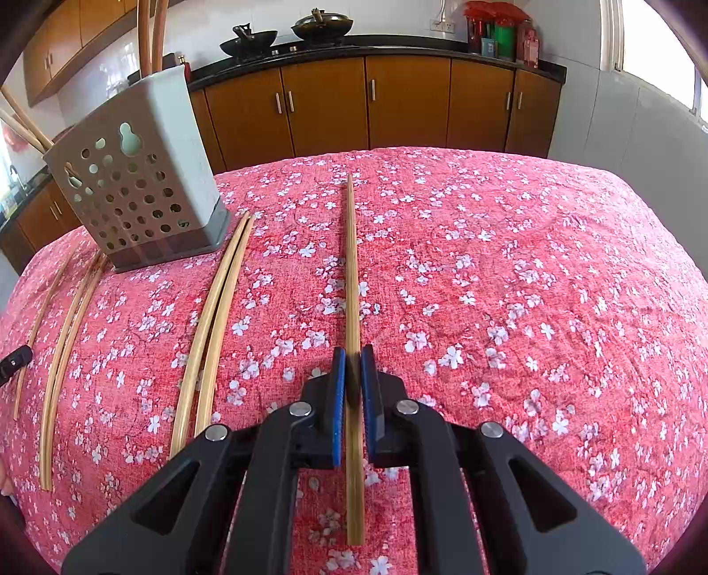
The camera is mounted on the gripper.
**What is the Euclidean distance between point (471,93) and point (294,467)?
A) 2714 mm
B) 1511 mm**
B

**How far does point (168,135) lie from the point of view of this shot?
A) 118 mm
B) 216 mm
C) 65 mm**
A

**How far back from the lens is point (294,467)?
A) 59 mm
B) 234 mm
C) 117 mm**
A

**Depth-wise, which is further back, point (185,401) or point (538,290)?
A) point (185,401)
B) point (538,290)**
B

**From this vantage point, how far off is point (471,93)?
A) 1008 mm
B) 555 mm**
A

